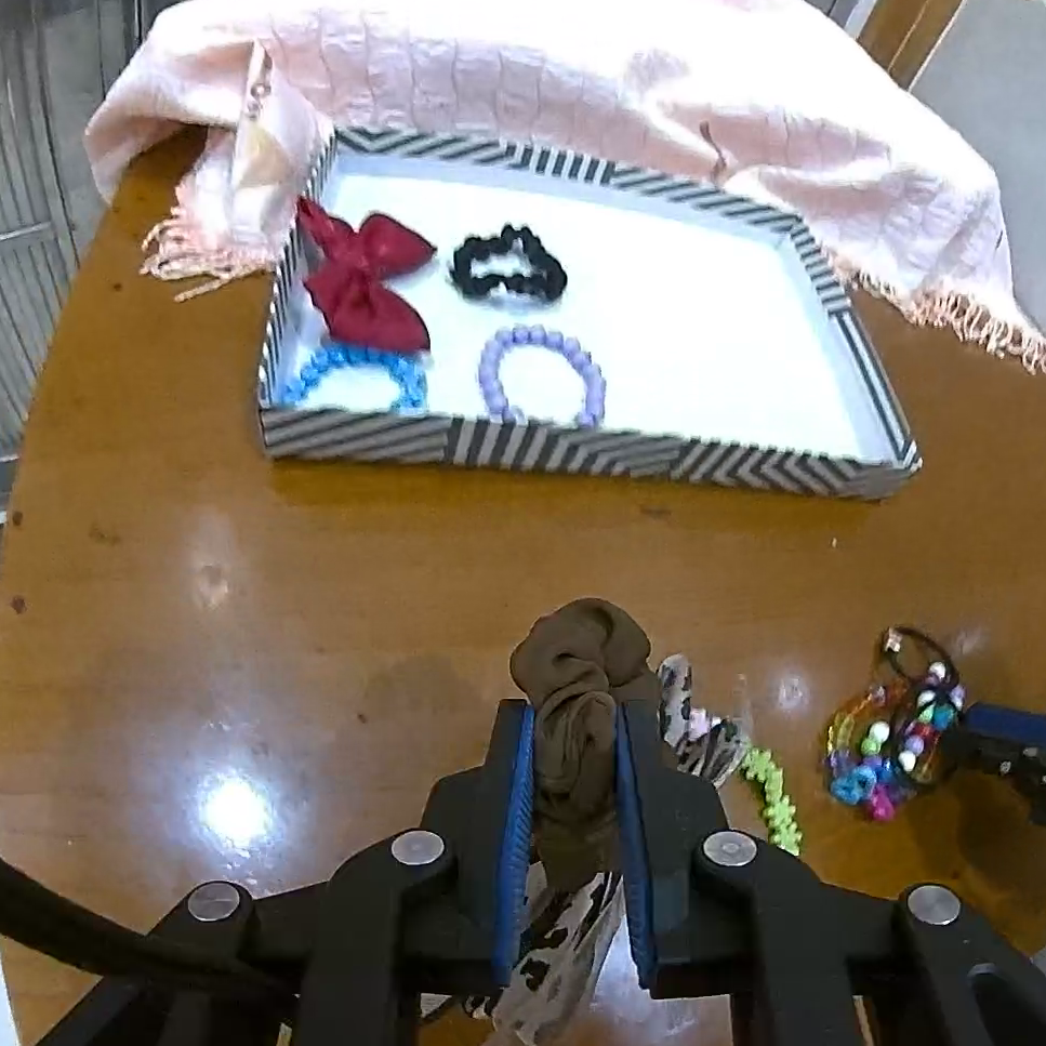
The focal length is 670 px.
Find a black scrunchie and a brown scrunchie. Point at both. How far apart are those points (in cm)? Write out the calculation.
Black scrunchie: pixel (544, 280), depth ≈ 34.4 cm
Brown scrunchie: pixel (580, 661), depth ≈ 13.3 cm
Offset in the image plane ≈ 17.1 cm
Depth offset = 34.4 − 13.3 = 21.1 cm
Distance = √(offset in the image plane² + depth offset²) = √(17.1² + 21.1²) = 27.2 cm
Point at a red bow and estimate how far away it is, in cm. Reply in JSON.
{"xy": [363, 314], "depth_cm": 27.8}
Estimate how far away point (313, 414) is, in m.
0.236
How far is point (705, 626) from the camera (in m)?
0.284
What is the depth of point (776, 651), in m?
0.289
